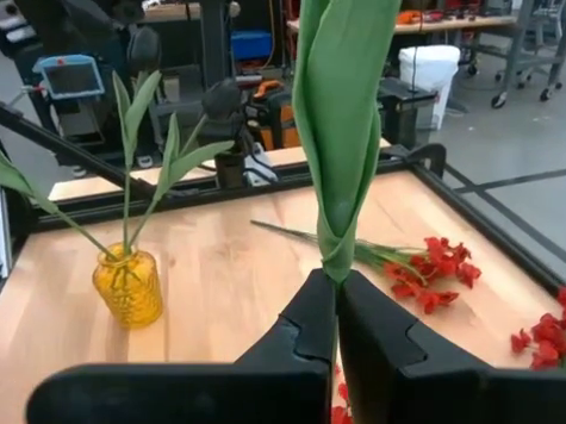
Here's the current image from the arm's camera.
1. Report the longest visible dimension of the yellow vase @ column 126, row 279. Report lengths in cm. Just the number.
10.7
